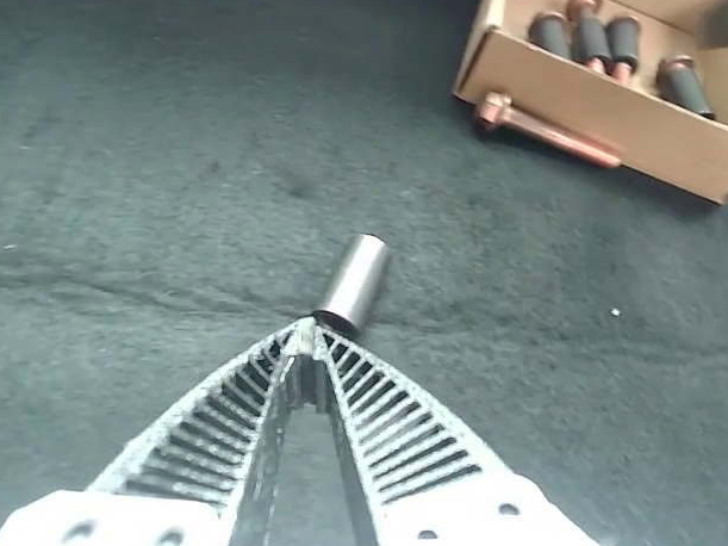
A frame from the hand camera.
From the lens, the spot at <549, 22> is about 285 mm away.
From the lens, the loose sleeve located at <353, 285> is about 180 mm away.
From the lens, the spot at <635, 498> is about 184 mm away.
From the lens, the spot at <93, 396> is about 156 mm away.
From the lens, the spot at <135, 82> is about 212 mm away.
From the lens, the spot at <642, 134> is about 255 mm away.
